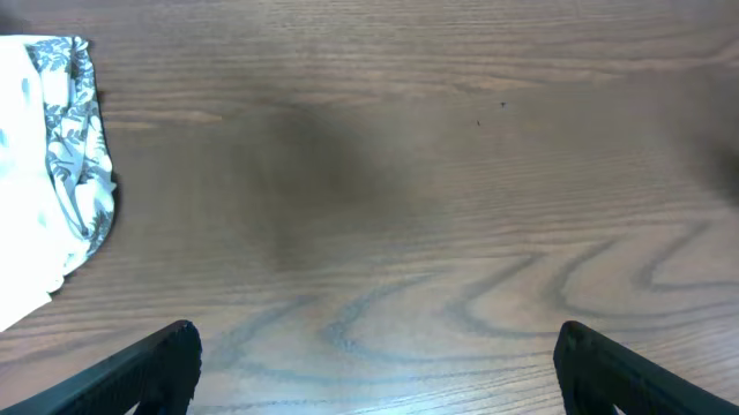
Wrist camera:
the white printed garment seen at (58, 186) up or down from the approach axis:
down
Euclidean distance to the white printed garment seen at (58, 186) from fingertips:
30.6 centimetres
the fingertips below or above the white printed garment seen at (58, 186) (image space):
below
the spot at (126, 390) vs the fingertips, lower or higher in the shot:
lower
